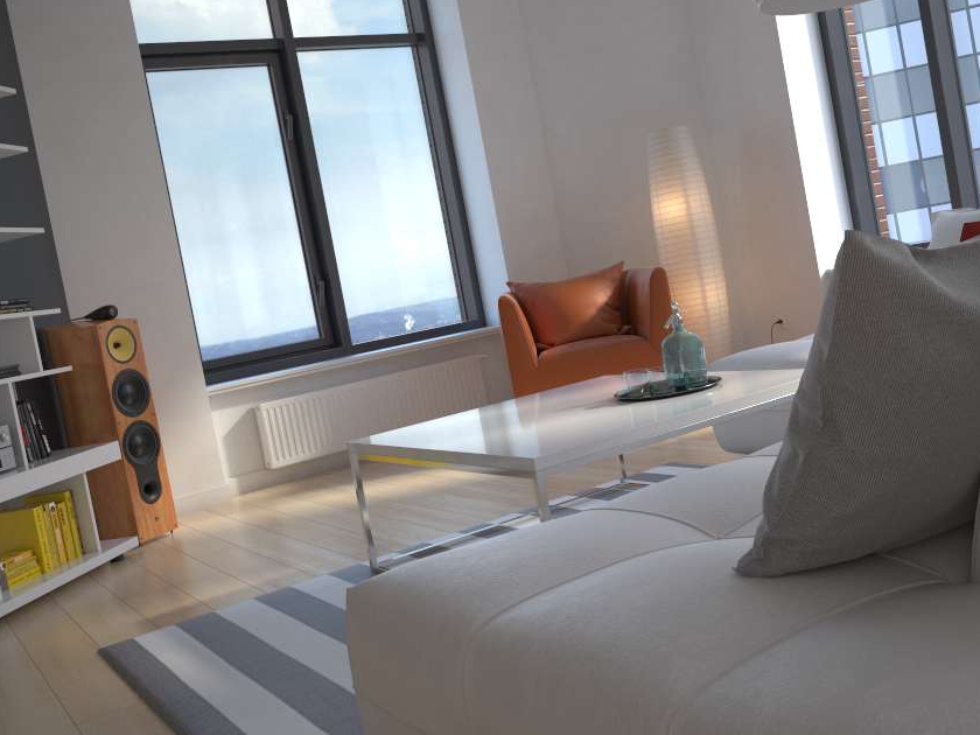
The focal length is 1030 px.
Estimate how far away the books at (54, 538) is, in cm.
415.0
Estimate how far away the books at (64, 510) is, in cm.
425.7
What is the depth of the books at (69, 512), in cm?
428.5
